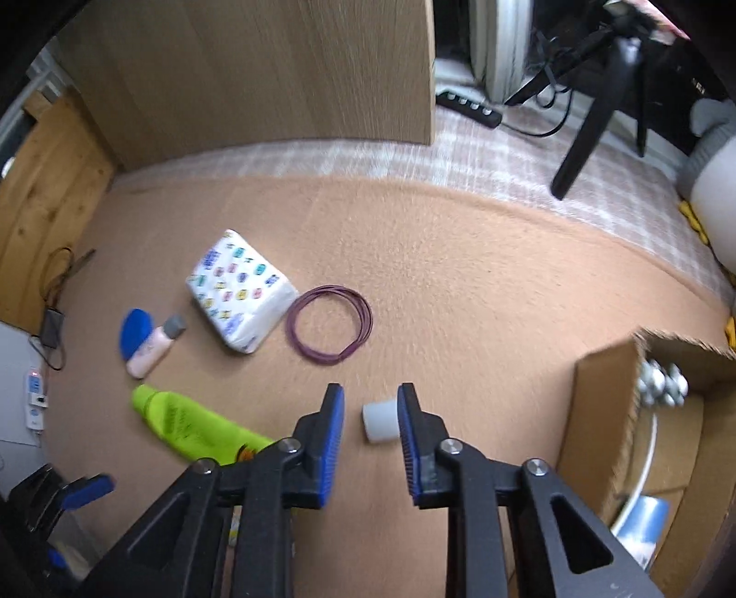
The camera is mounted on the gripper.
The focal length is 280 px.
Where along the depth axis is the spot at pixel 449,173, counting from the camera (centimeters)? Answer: Looks like 19.7 centimeters.
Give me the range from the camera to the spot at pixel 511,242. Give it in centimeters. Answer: It's roughly 17.0 centimeters from the lens.
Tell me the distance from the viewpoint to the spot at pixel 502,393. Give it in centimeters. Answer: Its depth is about 14.6 centimeters.
